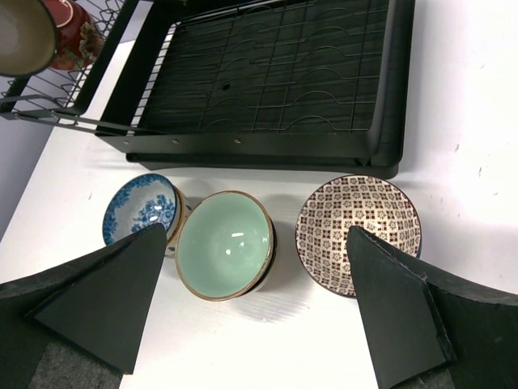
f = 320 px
- Along the gripper's pointing direction, would the green bowl seen at <225, 246> lie beyond a 21 centimeters advance? Return a boolean.
- False
- The patterned bowl seen at <366, 202> within 10 centimeters of the fingers' ends? Return a boolean.
- False
- Fingertips to the blue-patterned bowl seen at <148, 200>, what's the distance in centimeters? Reply in plain English.
- Straight-line range from the fingertips to the blue-patterned bowl seen at <148, 200>: 36.5 centimeters.
- What lateral offset do the fingertips have to make up to be aligned with the green bowl seen at <225, 246> in centimeters? Use a full sentence.
- The side-to-side move that centers the gripper on the green bowl seen at <225, 246> is 4.5 centimeters to the left.
